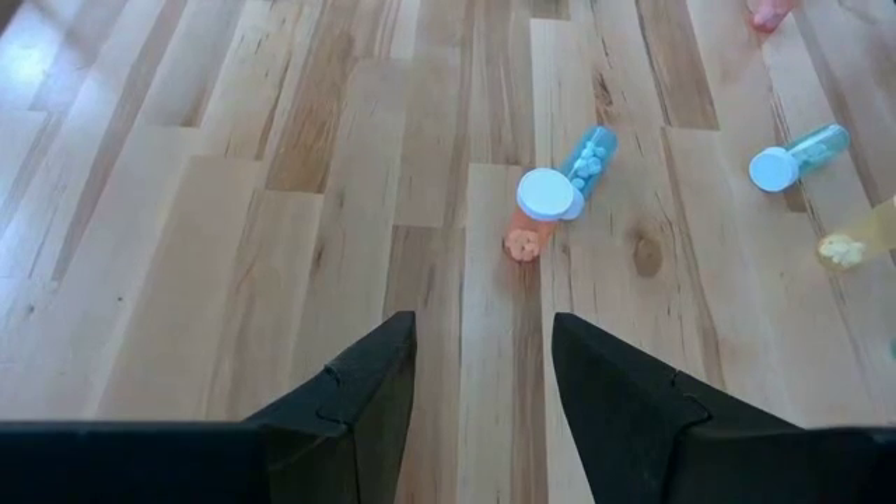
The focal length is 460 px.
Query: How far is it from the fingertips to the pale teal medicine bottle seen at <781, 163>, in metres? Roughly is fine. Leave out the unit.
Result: 0.27
